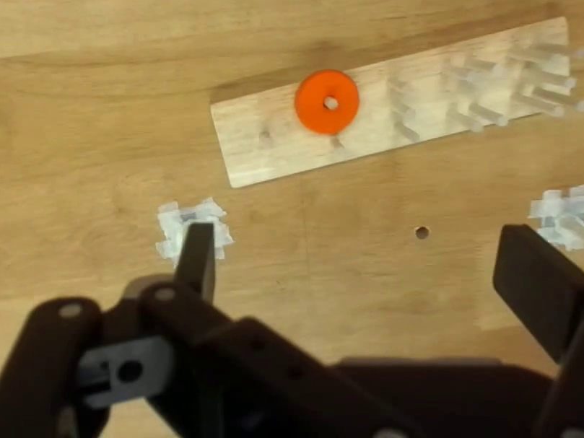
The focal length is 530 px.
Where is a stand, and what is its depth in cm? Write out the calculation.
Pixel: (247, 154)
Endpoints: (220, 150), (569, 64)
Size in pixels = √((569 − 220)² + (150 − 64)²) = 359 px
True size ≈ 21.3 cm
Distance from the camera = focal length × true size / size in pixels = 530 × 21.3 / 359 = 31.4 cm
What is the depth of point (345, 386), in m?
0.079
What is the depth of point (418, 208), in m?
0.348
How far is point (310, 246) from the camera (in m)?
0.350
